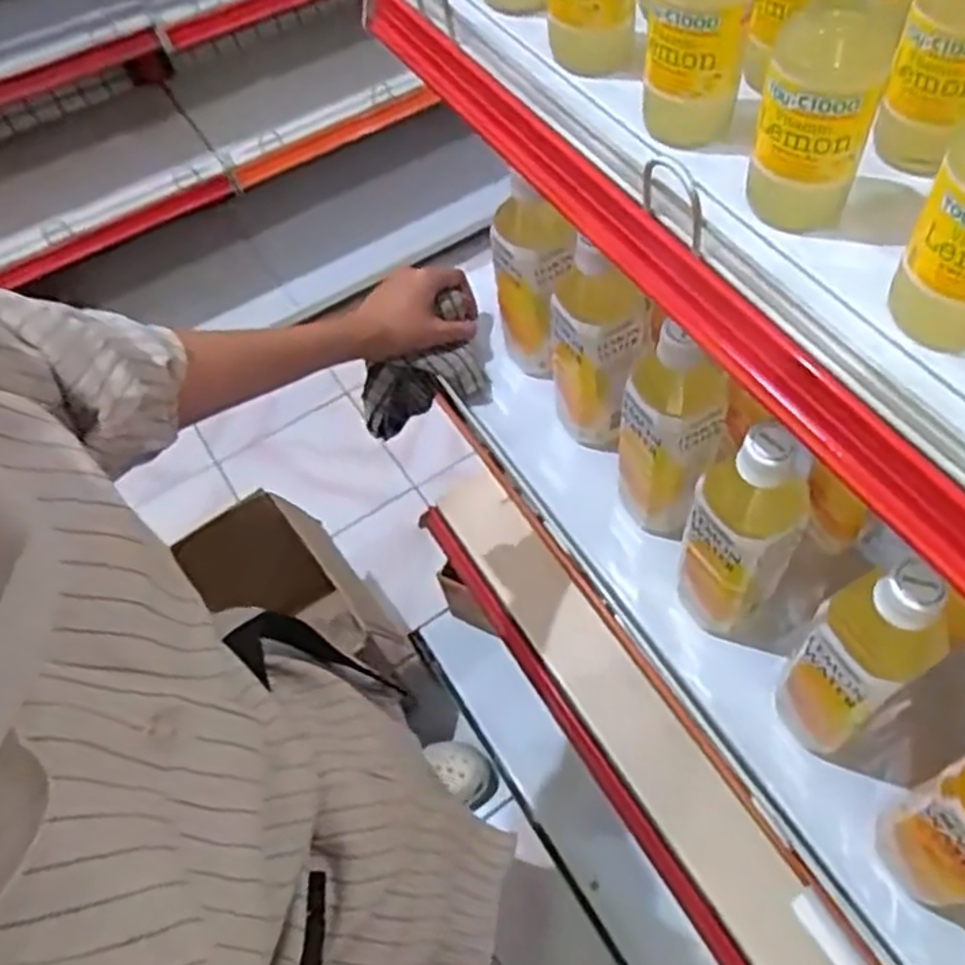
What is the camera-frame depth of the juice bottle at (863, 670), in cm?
47.2
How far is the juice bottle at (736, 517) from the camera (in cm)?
51.9
